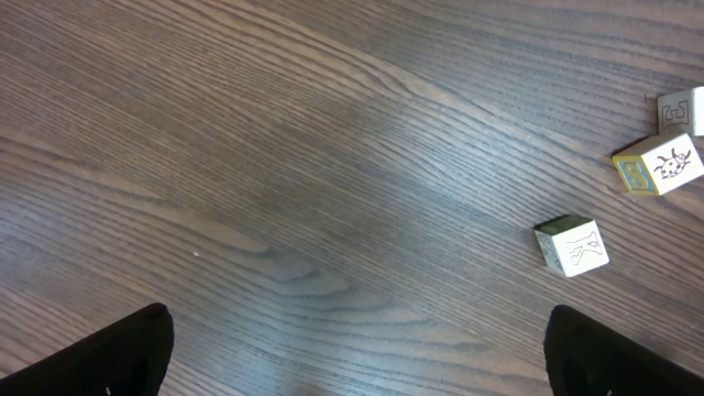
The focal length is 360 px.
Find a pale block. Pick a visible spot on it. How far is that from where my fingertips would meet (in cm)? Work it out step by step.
Where the fingertips would meet: pixel (349, 325), depth ≈ 9.5 cm
Pale block: pixel (680, 106), depth ≈ 23.1 cm
Ahead = object depth - fingertip depth = 23.1 - 9.5 = 13.6 cm
Right of the fingertips ≈ 21.5 cm
Down from the fingertips ≈ -9.4 cm
Total distance = √(ahead² + right² + down²) = √(13.6² + 21.5² + (-9.4)²) = 27.1 cm
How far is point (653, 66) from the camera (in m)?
0.250
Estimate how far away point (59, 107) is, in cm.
27.7
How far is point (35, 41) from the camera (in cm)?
27.5
